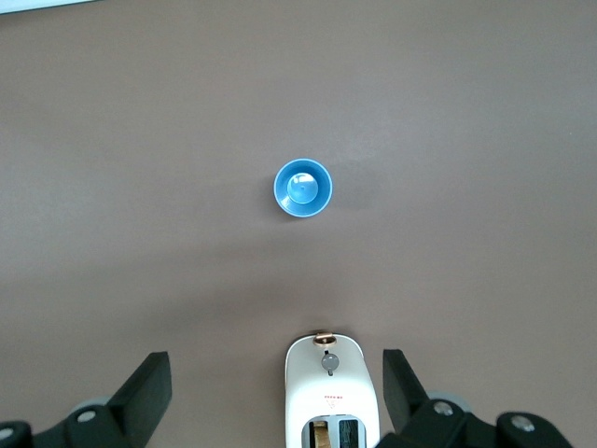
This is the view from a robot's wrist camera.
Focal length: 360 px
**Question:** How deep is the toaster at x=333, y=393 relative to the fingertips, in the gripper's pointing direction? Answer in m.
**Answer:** about 0.29 m

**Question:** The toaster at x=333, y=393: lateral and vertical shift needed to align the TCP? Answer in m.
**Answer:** 0.06 m right, 0.20 m down

